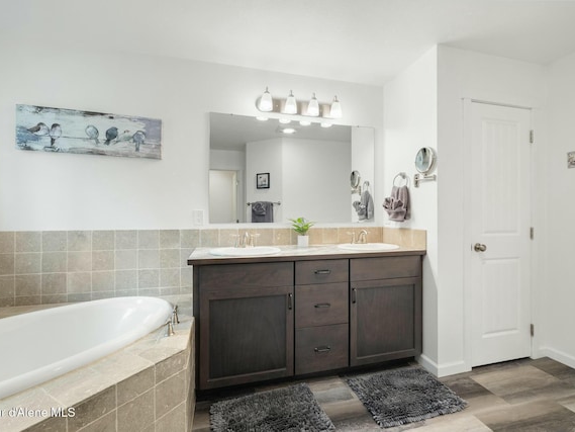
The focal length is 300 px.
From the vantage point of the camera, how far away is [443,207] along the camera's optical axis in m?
2.13

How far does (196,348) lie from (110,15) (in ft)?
6.92

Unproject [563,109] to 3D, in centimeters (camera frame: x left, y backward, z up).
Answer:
(-218, -228, 84)

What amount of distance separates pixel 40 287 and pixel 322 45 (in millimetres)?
2606

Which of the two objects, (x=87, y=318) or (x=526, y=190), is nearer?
(x=87, y=318)

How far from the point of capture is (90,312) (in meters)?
1.88

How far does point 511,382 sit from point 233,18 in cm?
304

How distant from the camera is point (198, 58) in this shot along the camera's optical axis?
2.33 m

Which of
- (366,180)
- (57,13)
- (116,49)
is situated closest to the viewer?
(57,13)

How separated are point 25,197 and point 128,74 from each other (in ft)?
3.72

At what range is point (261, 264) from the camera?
192 centimetres

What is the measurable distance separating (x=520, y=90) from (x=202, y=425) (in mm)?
3264

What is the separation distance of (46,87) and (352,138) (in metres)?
2.38

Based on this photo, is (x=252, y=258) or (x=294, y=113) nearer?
(x=252, y=258)

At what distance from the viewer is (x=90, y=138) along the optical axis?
217cm

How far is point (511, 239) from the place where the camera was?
2304mm

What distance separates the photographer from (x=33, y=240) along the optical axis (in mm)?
2079

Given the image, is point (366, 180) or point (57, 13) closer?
point (57, 13)

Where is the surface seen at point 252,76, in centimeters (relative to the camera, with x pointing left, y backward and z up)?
(29, -247, 116)

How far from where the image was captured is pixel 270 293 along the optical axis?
1.93m

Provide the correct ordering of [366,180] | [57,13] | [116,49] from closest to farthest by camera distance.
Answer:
[57,13], [116,49], [366,180]

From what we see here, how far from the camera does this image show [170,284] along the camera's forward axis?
90.3 inches

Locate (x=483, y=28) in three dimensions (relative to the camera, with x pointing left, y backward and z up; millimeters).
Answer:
(-1307, -1937, 1243)
